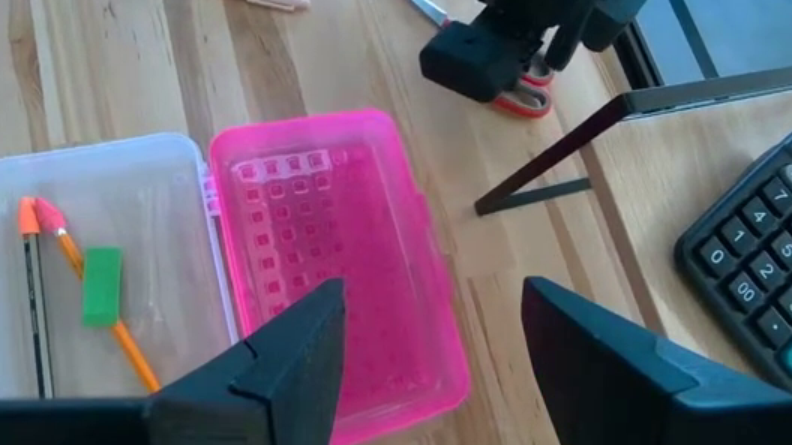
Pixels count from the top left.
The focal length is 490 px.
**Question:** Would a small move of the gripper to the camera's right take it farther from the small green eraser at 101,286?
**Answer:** Yes

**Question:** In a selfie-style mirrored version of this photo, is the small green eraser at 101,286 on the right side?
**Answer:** Yes

